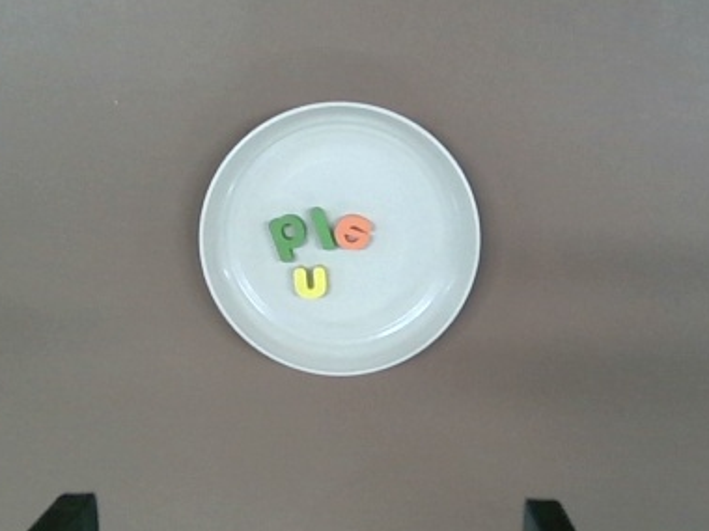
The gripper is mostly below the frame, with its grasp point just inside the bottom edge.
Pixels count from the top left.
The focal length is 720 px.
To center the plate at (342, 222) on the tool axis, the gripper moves 0.2cm to the left and 3.9cm up.
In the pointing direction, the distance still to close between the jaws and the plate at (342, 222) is 36.5cm.
